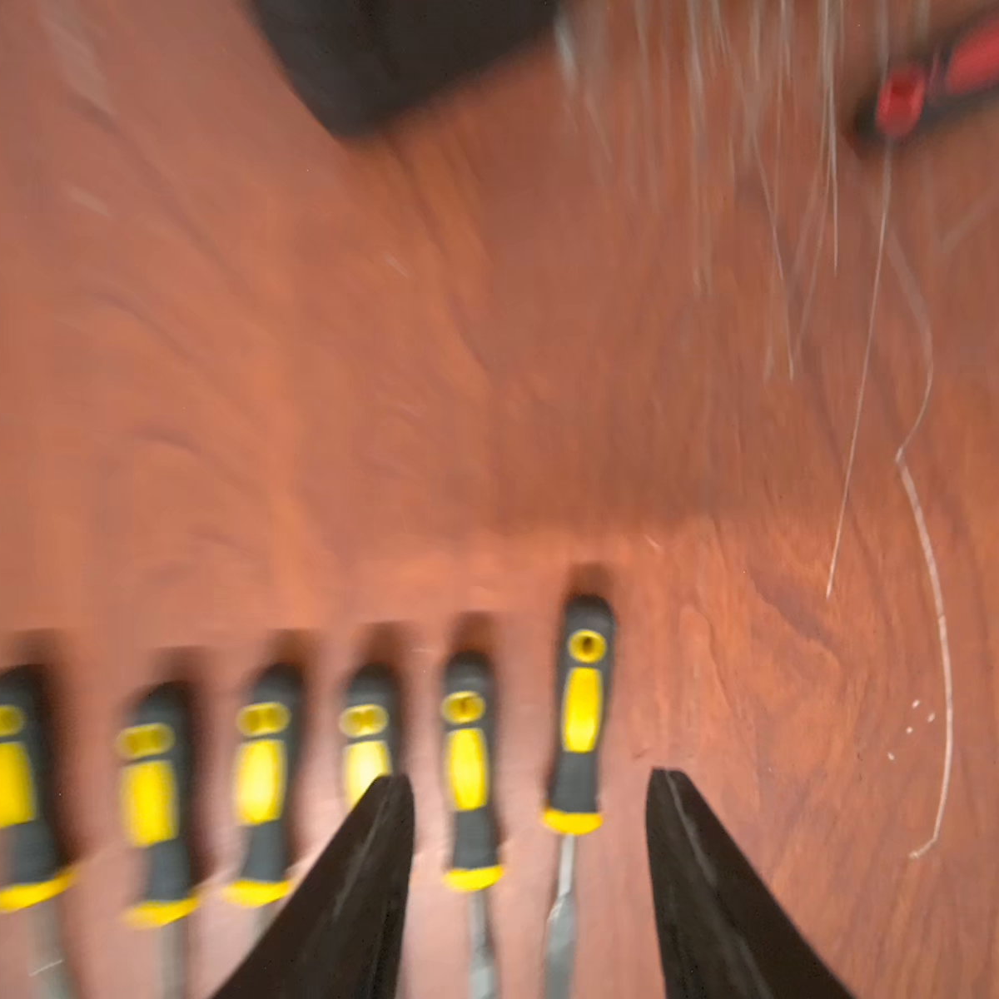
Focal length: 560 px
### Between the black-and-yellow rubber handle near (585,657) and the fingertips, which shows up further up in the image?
the black-and-yellow rubber handle near (585,657)

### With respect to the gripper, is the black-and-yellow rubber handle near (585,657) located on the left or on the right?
right

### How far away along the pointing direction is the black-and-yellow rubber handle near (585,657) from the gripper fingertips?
58 mm

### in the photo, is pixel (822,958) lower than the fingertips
yes

